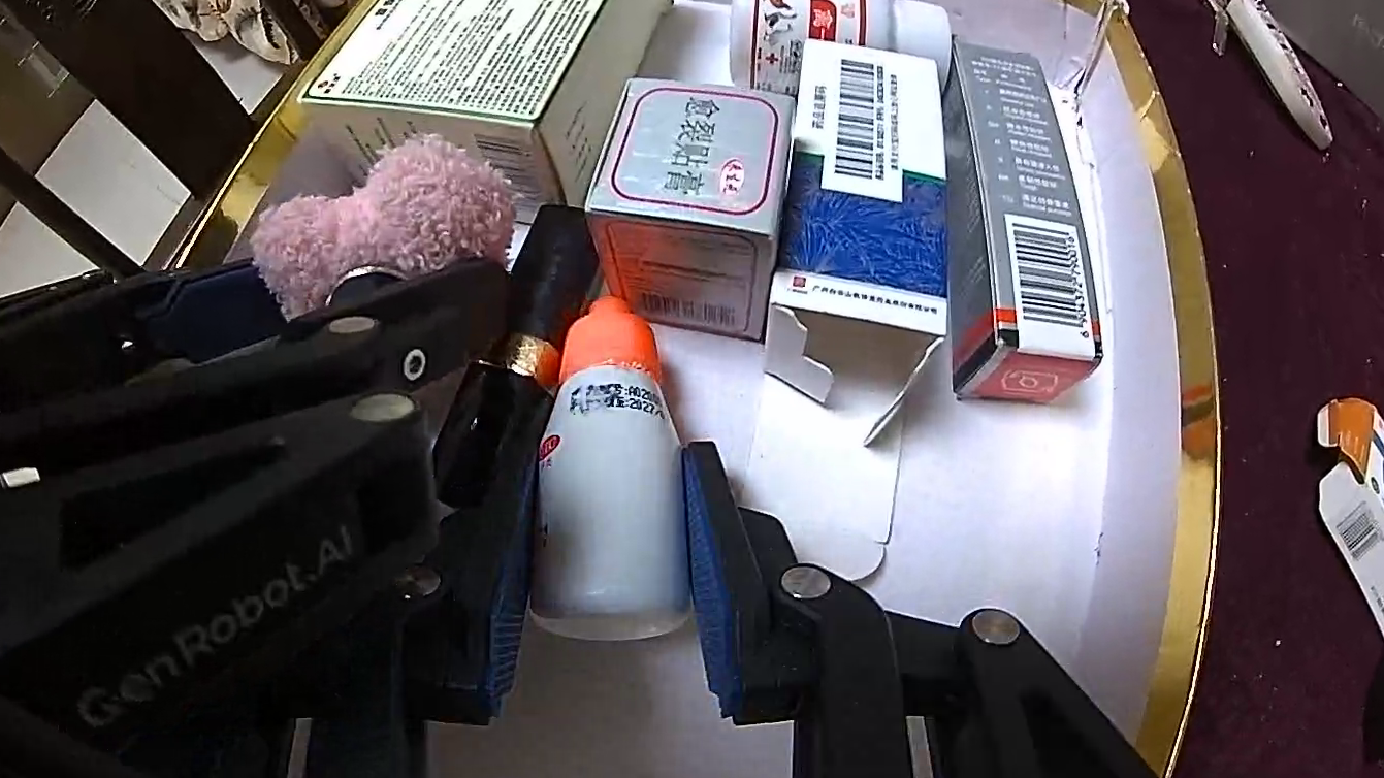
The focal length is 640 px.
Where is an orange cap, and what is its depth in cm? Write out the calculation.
Position in the image: (611, 336)
Edges: (566, 337), (654, 340)
Apparent size = √((654 - 566)² + (340 - 337)²) = 88 px
Actual size ≈ 1.8 cm
Depth = focal length · actual size / apparent size = 640 · 1.8 / 88 = 13.1 cm
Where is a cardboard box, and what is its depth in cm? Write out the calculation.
Position in the image: (685, 196)
Edges: (590, 189), (780, 219)
Apparent size = √((780 - 590)² + (219 - 189)²) = 192 px
Actual size ≈ 3.4 cm
Depth = focal length · actual size / apparent size = 640 · 3.4 / 192 = 11.3 cm
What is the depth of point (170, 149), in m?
0.575
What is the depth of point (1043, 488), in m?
0.114
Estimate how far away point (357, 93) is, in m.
0.140
